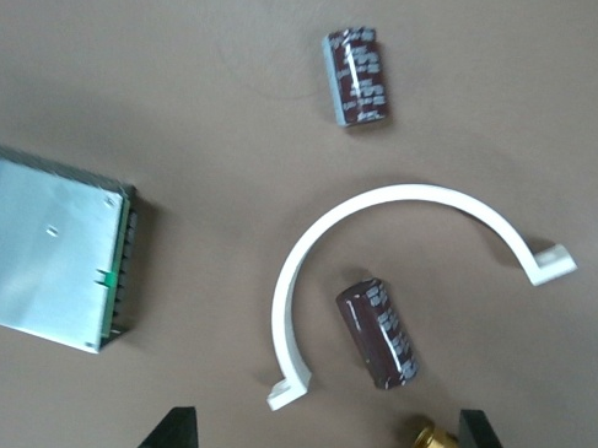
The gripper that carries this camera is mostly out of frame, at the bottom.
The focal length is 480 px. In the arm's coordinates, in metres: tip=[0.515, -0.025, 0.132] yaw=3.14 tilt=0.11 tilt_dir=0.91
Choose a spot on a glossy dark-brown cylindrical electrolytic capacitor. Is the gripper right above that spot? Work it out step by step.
Glossy dark-brown cylindrical electrolytic capacitor: pixel (366, 307)
Spot straight below the gripper: (353, 330)
Offset right in the picture ≈ 0.008 m
Offset up in the picture ≈ 0.014 m
Picture right, in the arm's axes = (cos(yaw), sin(yaw)) = (cos(3.14), sin(3.14)) = (-1.000, 0.002)
Picture up, in the arm's axes = (-sin(yaw), cos(yaw)) = (-0.002, -1.000)
Move = offset right × picture right + offset up × picture up = 0.008 × (-1.000, 0.002) + 0.014 × (-0.002, -1.000) = (-0.008, -0.014) m
Goal = tip + move = (0.515, -0.025) + (-0.008, -0.014) = (0.507, -0.039) m
Distance to move = √((-0.008)² + (-0.014)²) = 0.016 m
Lined up (within 0.02 m)? 0.016 < 0.02, so yes
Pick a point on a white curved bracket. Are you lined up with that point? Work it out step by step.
White curved bracket: pixel (545, 265)
Spot straight below the gripper: (353, 330)
Offset right in the picture ≈ 0.107 m
Offset up in the picture ≈ 0.037 m
Picture right, in the arm's axes = (cos(yaw), sin(yaw)) = (cos(3.14), sin(3.14)) = (-1.000, 0.002)
Picture up, in the arm's axes = (-sin(yaw), cos(yaw)) = (-0.002, -1.000)
Move = offset right × picture right + offset up × picture up = 0.107 × (-1.000, 0.002) + 0.037 × (-0.002, -1.000) = (-0.107, -0.037) m
Goal = tip + move = (0.515, -0.025) + (-0.107, -0.037) = (0.408, -0.062) m
Distance to move = √((-0.107)² + (-0.037)²) = 0.113 m
Lined up (within 0.02 m)? 0.113 ≥ 0.02, so no
